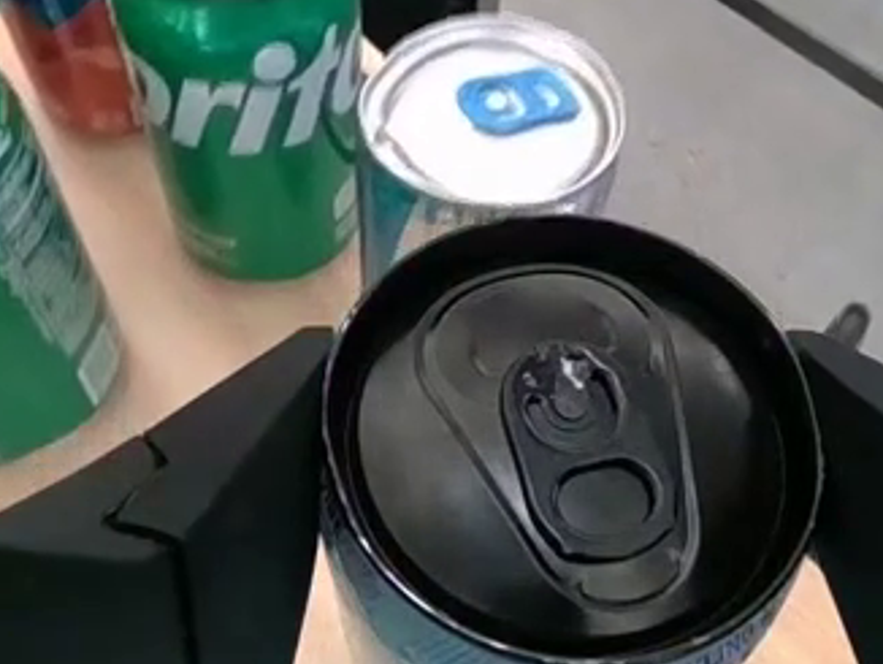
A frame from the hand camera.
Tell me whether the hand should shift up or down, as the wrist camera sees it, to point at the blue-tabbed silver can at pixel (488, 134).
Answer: up
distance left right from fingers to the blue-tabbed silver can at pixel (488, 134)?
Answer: 9 mm to the left
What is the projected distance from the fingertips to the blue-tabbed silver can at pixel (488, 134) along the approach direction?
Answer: 67 mm
